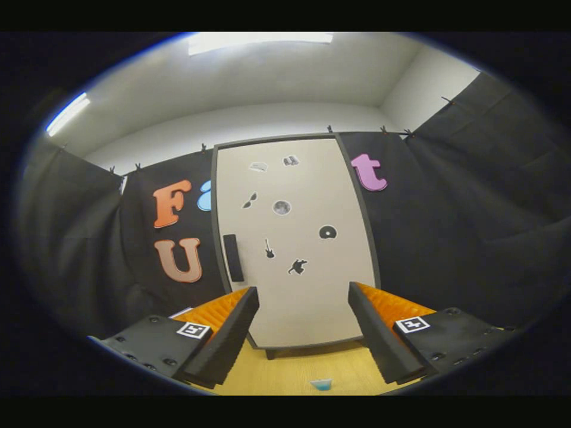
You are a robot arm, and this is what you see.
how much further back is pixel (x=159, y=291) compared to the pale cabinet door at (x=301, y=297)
16.7 inches
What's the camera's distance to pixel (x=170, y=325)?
2.7 inches
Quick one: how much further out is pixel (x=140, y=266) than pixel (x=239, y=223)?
16.1 inches
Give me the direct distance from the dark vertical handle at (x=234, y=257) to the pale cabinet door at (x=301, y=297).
7.7 inches
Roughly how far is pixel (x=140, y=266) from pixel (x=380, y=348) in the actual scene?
50.3 inches
